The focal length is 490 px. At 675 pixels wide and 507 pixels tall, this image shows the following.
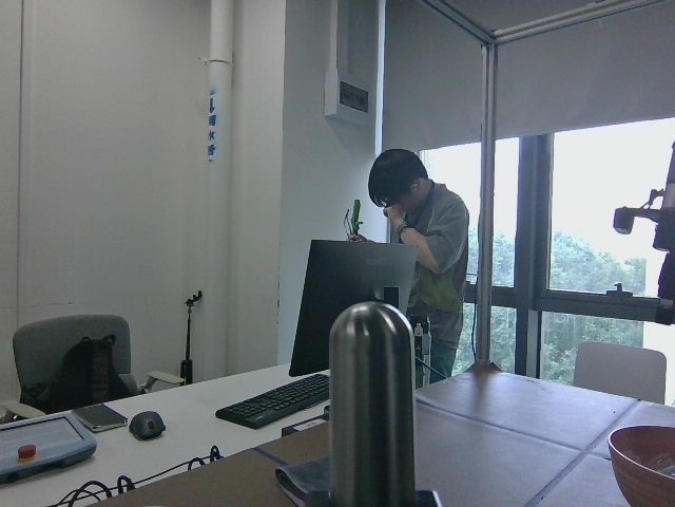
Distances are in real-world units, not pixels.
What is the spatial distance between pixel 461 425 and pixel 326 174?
198.0cm

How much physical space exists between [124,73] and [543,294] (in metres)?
2.536

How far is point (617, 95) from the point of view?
2.269 m

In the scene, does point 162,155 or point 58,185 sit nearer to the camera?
point 58,185

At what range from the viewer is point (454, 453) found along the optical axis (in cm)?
81.3

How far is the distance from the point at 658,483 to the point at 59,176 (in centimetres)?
256.6

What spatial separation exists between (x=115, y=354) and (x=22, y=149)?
107.0 cm

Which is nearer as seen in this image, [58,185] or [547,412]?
[547,412]

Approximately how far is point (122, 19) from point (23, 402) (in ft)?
6.366

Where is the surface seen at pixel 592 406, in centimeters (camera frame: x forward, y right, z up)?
(107.9, 56.0, -33.0)

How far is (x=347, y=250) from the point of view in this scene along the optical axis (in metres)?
1.187

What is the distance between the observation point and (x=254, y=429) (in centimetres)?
116.1

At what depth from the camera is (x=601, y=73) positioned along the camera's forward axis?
231.1 centimetres

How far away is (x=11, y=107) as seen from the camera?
2203 millimetres

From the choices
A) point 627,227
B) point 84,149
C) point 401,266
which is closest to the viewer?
point 627,227

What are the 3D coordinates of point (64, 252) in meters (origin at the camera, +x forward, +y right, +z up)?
(2.392, -1.333, 0.017)

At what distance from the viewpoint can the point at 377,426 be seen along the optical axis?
11.2 centimetres

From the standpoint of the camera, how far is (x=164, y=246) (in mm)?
2780

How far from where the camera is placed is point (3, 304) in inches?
86.88

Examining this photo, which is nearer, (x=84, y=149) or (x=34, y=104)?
(x=34, y=104)

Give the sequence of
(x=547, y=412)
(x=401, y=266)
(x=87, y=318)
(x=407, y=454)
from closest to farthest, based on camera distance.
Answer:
(x=407, y=454)
(x=547, y=412)
(x=401, y=266)
(x=87, y=318)

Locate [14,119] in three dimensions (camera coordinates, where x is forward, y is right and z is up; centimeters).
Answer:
(221.5, -146.9, 61.9)

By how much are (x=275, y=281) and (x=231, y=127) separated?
0.890m
